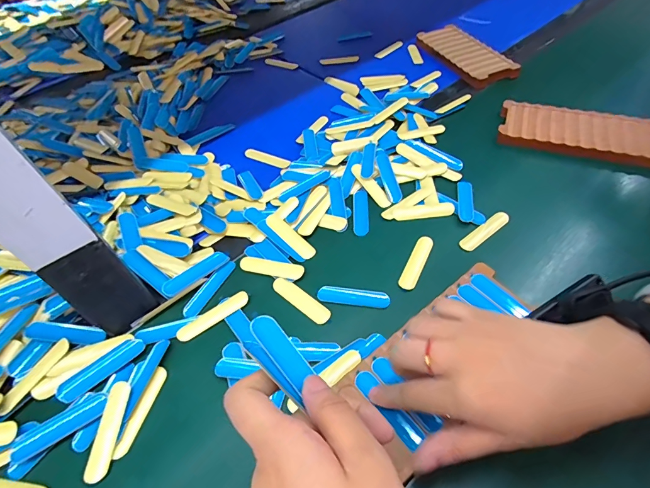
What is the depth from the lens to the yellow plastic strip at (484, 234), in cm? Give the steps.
Opposite edges: (461, 249), (507, 214)
True span across the view ≈ 5.6 cm
Apparent span = √((507 − 461)² + (249 − 214)²) = 58 px
Focal length ≈ 380 px
Depth = focal length × true span / apparent span = 380 × 5.6 / 58 = 36.7 cm
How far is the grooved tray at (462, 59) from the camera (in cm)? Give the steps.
Opposite edges: (420, 32), (499, 80)
True span across the view ≈ 14.2 cm
Apparent span = √((499 − 420)² + (80 − 32)²) = 92 px
Depth = focal length × true span / apparent span = 380 × 14.2 / 92 = 58.7 cm
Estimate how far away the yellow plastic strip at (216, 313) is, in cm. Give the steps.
Opposite edges: (177, 339), (248, 295)
True span across the view ≈ 7.1 cm
Apparent span = √((248 − 177)² + (339 − 295)²) = 84 px
Depth = focal length × true span / apparent span = 380 × 7.1 / 84 = 32.1 cm
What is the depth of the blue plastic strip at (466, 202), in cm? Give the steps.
Opposite edges: (465, 181), (465, 223)
True span across the view ≈ 4.3 cm
Apparent span = 223 − 181 = 42 px
Depth = focal length × true span / apparent span = 380 × 4.3 / 42 = 38.9 cm
